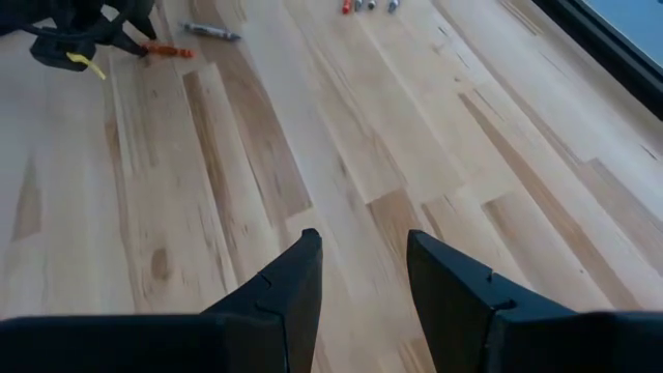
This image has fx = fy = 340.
What's the camera's distance to the point at (621,117)? -> 307mm
From where this photo was taken, how far away is the point at (564,91)? -> 326mm
The point at (165,168) is it farther from camera than the point at (325,221)? (yes/no) -> yes
Report the depth value at the point at (131,175). -> 355mm
Tell me how far into the scene the point at (622,79) sits, measured from the camera. -> 319mm
